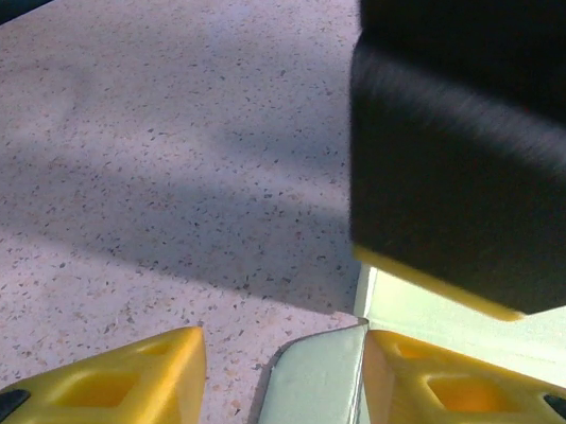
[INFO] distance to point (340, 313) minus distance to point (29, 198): -5.8 centimetres.
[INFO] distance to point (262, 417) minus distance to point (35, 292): -4.3 centimetres.
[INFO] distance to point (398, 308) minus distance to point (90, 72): -14.0 centimetres.
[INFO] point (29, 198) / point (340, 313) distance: 20.6 centimetres.
